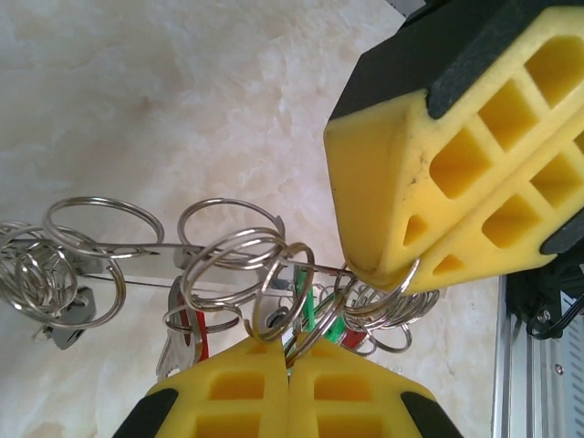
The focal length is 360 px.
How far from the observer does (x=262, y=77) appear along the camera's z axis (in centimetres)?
32.2

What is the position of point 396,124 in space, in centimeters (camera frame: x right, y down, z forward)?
(2.0, -1.8, 6.4)

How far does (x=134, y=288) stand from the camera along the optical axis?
0.21 metres

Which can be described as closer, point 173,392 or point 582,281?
point 173,392

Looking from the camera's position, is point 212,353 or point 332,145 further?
point 212,353

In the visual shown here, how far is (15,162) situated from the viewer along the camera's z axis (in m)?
0.20

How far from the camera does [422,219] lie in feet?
0.23

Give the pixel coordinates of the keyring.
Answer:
(158, 230)

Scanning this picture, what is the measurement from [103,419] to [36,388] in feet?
0.11

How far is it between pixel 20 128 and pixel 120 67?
0.08m

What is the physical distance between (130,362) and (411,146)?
0.618 feet

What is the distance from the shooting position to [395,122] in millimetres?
65

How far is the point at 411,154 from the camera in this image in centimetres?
6.4

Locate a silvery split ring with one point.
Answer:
[274,283]

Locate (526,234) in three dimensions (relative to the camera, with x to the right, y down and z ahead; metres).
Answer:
(0.051, 0.003, 0.076)

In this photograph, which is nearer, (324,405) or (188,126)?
(324,405)

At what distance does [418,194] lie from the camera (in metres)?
0.07

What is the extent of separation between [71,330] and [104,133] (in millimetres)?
126

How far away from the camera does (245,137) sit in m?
0.29
